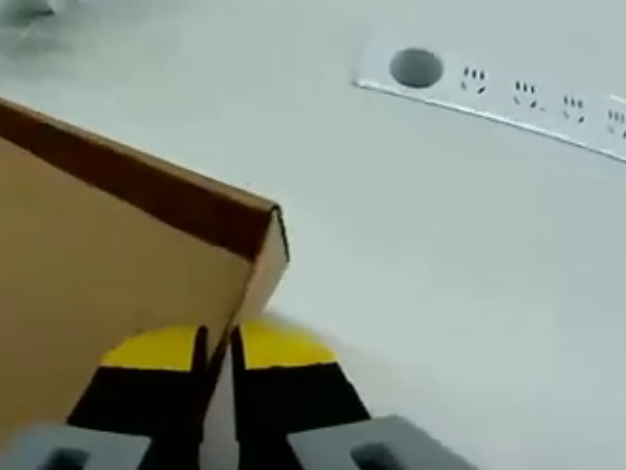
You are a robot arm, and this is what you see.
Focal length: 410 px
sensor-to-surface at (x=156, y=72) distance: 31.6 centimeters.
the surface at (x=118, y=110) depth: 30.5 centimeters.
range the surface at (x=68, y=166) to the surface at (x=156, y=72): 17.0 centimeters.
